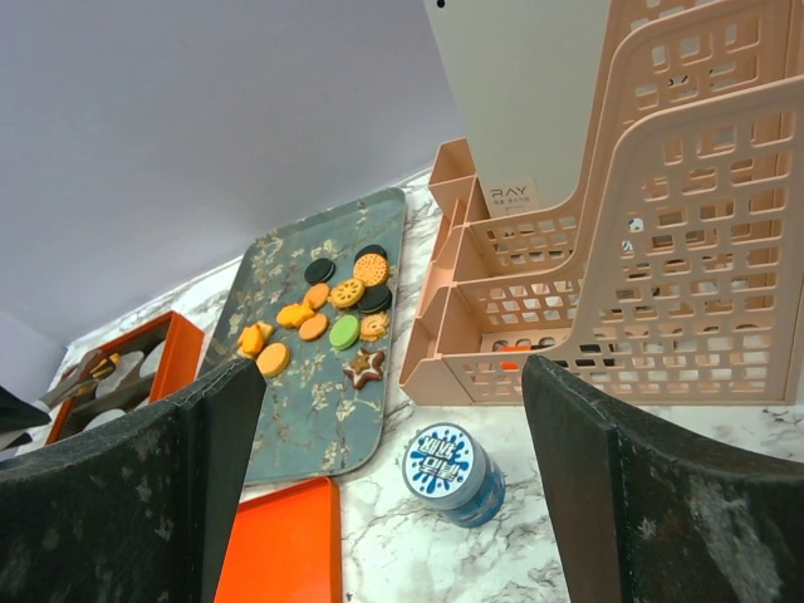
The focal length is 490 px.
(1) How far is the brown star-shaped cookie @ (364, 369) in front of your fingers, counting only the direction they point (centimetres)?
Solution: The brown star-shaped cookie @ (364, 369) is 22 cm ahead.
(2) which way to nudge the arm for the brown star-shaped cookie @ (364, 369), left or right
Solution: Going by the photo, left.
